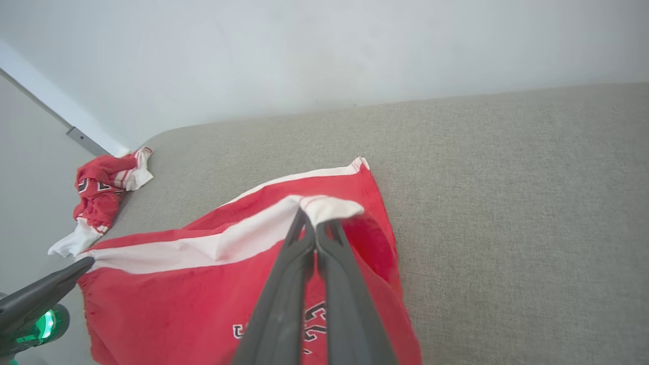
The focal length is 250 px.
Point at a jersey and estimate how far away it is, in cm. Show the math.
Position in the image: (104, 195)
Opposite edges: (75, 180), (116, 215)
Apparent size = sqrt((116 - 75)^2 + (215 - 180)^2) = 54 px
Actual size: about 9.7 cm
Distance from the camera = focal length * actual size / apparent size = 250 * 9.7 / 54 = 44.9 cm
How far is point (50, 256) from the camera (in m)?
0.454
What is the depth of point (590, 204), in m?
0.206
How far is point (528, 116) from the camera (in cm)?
29.0
